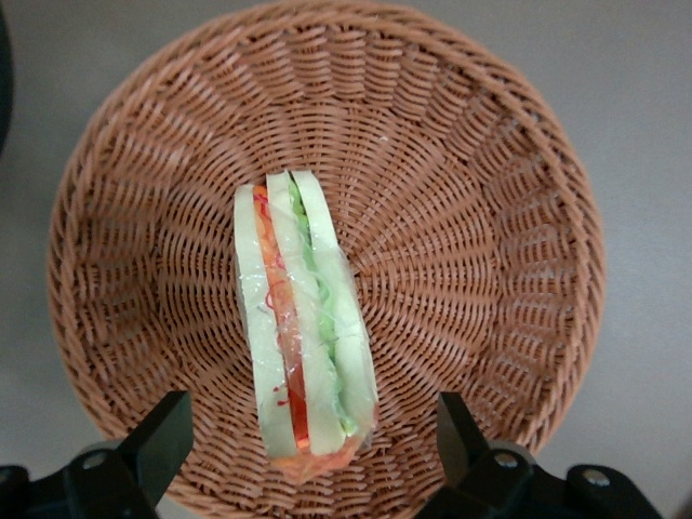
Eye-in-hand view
how far ahead along the gripper direction is the basket seen at (x=487, y=216)
[a] 32.5 centimetres
[b] 10.6 centimetres
[c] 18.6 centimetres

[b]

Along the tool's pointing axis, how far past the tip is the sandwich seen at (x=305, y=324)? (Unit: centimetres)

1.9 centimetres

Gripper-frame vertical error to the sandwich seen at (x=305, y=324)?
[a] down 2.4 centimetres
[b] up 2.4 centimetres

[b]

